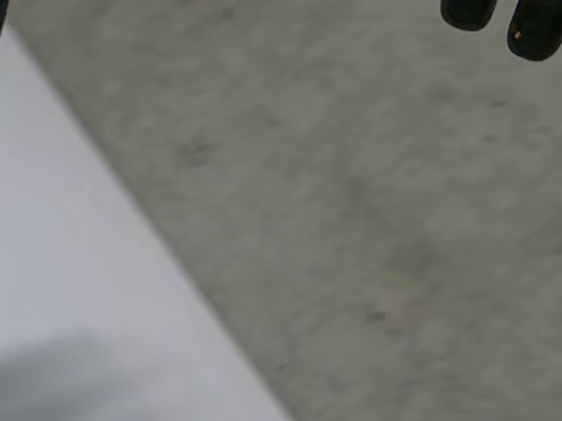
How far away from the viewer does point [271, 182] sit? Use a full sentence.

Point [271, 182] appears at a camera distance of 51.7 cm.

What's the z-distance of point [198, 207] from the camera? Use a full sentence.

Point [198, 207] sits 53.2 cm from the camera.

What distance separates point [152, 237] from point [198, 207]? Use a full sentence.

Between point [152, 237] and point [198, 207], the distance is 4.6 cm.

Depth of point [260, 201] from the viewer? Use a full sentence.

The camera sees point [260, 201] at a depth of 51.9 cm.

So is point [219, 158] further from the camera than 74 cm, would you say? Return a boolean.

False

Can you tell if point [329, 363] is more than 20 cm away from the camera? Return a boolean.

True

